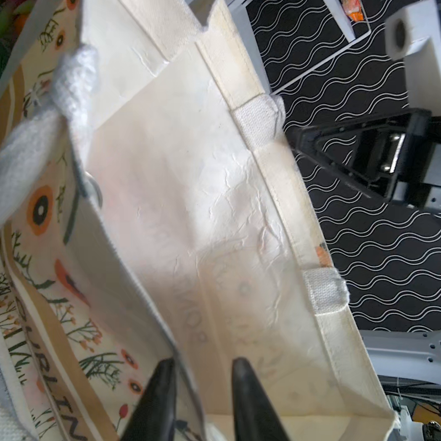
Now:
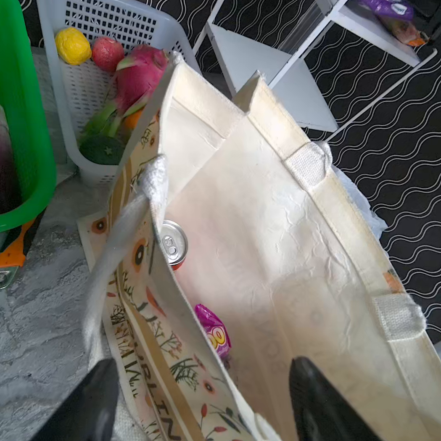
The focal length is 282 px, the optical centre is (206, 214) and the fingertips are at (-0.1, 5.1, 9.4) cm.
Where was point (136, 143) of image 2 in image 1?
[32, 43]
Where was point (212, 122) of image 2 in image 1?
[153, 30]
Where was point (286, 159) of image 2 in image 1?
[235, 110]
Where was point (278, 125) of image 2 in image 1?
[232, 64]
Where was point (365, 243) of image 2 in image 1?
[302, 215]
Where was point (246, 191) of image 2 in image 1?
[182, 142]
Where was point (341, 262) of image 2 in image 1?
[276, 233]
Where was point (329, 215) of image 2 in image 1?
[272, 182]
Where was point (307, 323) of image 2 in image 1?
[235, 296]
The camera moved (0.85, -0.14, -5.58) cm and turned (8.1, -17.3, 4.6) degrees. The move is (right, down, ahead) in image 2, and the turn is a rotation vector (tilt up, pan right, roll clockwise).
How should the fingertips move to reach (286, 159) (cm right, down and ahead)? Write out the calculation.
Same point in image 1: (235, 110)
Lens distortion: small
Without the rotation = (235, 110) rotated by (-8.1, 17.3, -4.6) degrees = (316, 142)
Parallax in x = 316 - 286 = 30 px
Pixels from centre = 316 - 206 = 110 px
Depth = (focal length × move right - pixels from centre × move ahead) / parallax = (282 × 0.85 - 110 × (-5.58)) / 30 = (239.7 - (-613.8)) / 30 = 853.5 / 30 = 28.4 cm
Right of the camera ≈ 8.1 cm
Down from the camera ≈ -5.2 cm
From the fingertips = (right, down, depth) - fingertips = (8.1, -5.2, 28.4) - (-0.1, 5.1, 9.4) = (8.2, -10.3, 19.0) cm
Would the fingertips close on that exact spot? no
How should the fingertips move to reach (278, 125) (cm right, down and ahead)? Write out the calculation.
Same point in image 1: (232, 64)
Lens distortion: small
Without the rotation = (232, 64) rotated by (-8.1, 17.3, -4.6) degrees = (307, 99)
Parallax in x = 307 - 278 = 29 px
Pixels from centre = 307 - 206 = 101 px
Depth = (focal length × move right - pixels from centre × move ahead) / parallax = (282 × 0.85 - 101 × (-5.58)) / 29 = (239.7 - (-563.58)) / 29 = 803.28 / 29 = 27.7 cm
Right of the camera ≈ 7.1 cm
Down from the camera ≈ -8.1 cm
From the fingertips = (right, down, depth) - fingertips = (7.1, -8.1, 27.7) - (-0.1, 5.1, 9.4) = (7.2, -13.2, 18.3) cm
Would the fingertips close on that exact spot? no
